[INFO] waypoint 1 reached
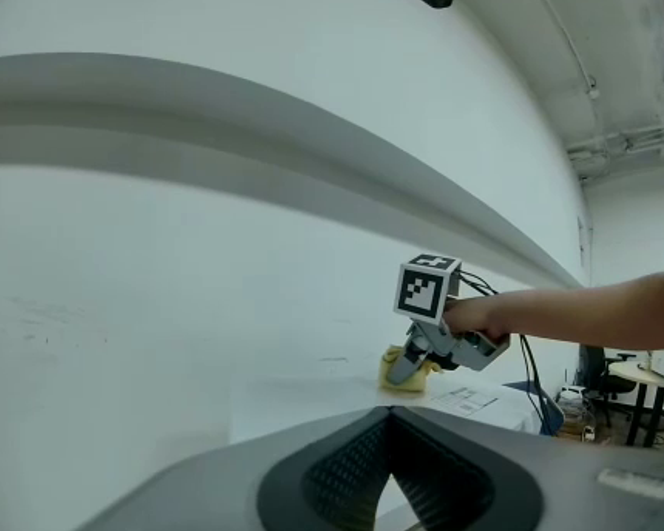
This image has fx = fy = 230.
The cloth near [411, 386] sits 30.0cm from the camera.
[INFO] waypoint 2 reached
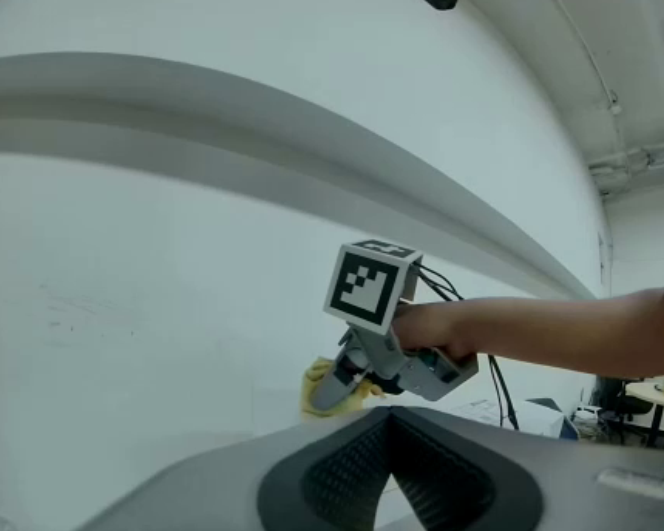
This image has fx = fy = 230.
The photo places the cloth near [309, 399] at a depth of 23.8cm.
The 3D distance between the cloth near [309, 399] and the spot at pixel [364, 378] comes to 7.2cm.
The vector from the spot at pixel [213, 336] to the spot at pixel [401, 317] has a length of 40.0cm.
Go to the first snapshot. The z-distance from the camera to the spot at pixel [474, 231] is 84.6cm.
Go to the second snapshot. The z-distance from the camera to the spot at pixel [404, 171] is 55.6cm.
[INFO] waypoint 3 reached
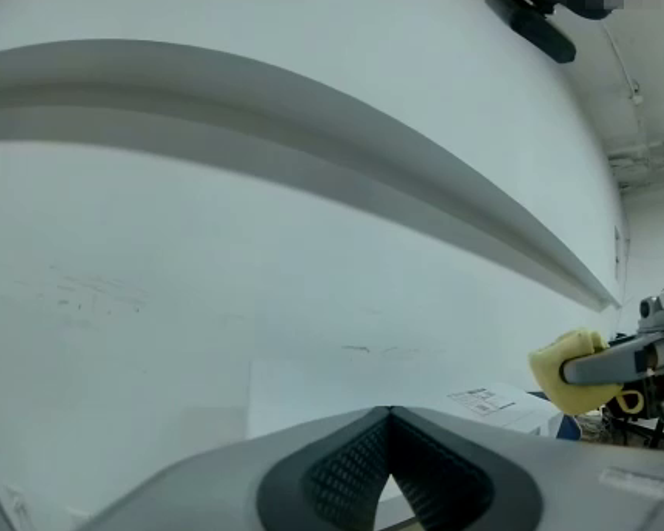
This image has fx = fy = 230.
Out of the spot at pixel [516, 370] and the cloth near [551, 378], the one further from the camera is the spot at pixel [516, 370].
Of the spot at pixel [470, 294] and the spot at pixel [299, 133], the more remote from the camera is the spot at pixel [470, 294].
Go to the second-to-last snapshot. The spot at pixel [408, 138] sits 50.1cm from the camera.
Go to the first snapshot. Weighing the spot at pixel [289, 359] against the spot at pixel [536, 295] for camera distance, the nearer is the spot at pixel [536, 295].
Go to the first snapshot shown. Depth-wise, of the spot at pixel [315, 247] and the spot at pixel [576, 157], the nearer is the spot at pixel [315, 247].
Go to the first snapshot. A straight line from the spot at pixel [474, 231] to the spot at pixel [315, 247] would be 68.7cm long.
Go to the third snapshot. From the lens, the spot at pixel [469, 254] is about 68.9cm away.
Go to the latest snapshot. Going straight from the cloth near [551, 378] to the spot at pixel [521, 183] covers 72.6cm.
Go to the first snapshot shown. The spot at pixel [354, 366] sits 55.8cm from the camera.
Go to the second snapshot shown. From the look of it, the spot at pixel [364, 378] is 21.5cm from the camera.
